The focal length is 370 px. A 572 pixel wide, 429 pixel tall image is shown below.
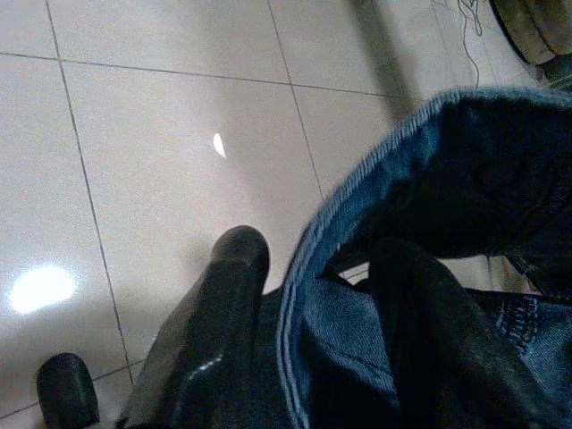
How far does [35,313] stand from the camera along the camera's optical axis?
0.57 m

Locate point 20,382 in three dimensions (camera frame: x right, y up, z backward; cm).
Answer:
(-39.8, -25.0, -54.3)

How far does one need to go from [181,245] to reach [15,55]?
0.43 m

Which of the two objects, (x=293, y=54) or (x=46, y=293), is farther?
(x=293, y=54)

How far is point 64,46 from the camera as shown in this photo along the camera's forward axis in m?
0.67

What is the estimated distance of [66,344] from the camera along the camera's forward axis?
23.07 inches

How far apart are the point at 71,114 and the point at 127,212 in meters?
0.20

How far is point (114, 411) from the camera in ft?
1.98

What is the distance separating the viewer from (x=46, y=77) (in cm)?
64.3

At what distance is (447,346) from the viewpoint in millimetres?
62

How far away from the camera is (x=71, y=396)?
0.54 meters

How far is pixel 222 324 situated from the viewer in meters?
0.06

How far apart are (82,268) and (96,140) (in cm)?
23.4

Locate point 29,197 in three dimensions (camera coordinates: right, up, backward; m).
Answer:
(-0.426, 0.028, -0.597)

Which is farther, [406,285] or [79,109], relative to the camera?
[79,109]

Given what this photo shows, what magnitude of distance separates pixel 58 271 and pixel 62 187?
0.472 feet

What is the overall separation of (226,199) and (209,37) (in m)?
0.39

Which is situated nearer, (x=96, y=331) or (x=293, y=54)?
(x=96, y=331)

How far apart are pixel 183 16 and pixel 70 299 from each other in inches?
25.61

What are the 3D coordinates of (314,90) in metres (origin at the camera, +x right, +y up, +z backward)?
(0.074, 0.349, -1.028)

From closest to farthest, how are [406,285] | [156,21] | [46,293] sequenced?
[406,285] → [46,293] → [156,21]

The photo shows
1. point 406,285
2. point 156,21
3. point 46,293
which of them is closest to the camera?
point 406,285

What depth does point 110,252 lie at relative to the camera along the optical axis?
2.122 feet
